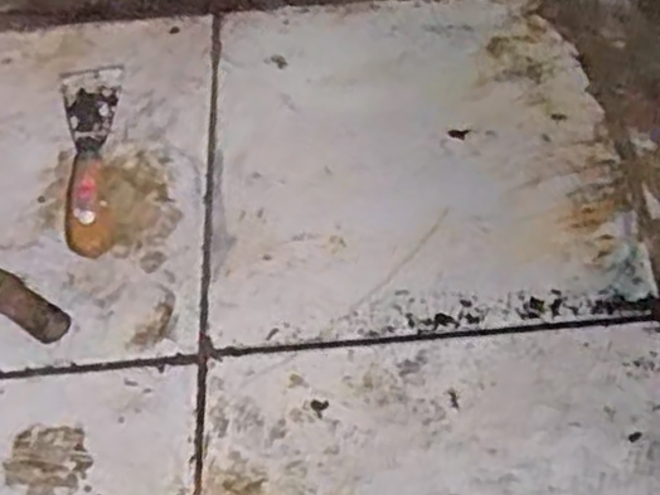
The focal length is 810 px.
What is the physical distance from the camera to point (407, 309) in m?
0.526

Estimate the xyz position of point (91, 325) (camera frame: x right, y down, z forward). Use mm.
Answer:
(-154, 51, 548)

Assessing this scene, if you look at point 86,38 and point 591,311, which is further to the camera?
point 86,38

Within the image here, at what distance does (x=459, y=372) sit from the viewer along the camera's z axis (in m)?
0.499

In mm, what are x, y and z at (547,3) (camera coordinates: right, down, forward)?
(174, -196, 631)

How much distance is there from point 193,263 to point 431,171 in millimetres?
178

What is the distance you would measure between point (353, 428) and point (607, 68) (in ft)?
1.090

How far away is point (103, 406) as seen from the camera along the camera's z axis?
0.524 meters

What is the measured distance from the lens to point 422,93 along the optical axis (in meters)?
0.608

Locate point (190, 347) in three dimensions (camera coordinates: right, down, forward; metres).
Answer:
(-0.088, 0.064, 0.533)

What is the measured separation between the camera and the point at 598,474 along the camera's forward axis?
1.509ft

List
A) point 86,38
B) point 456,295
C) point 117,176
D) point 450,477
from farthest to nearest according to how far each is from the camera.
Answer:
point 86,38 > point 117,176 > point 456,295 > point 450,477

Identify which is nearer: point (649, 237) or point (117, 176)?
point (649, 237)

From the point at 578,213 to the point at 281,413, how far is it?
9.44 inches

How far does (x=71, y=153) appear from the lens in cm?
62.2

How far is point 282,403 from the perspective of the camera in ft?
1.661

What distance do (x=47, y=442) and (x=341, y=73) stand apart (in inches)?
13.11

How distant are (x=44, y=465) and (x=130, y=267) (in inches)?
5.40

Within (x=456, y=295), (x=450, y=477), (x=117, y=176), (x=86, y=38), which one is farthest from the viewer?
(x=86, y=38)

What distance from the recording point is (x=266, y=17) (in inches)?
26.25

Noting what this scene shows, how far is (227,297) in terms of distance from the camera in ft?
1.790

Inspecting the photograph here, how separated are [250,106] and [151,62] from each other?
93 mm

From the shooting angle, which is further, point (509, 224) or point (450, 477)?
point (509, 224)
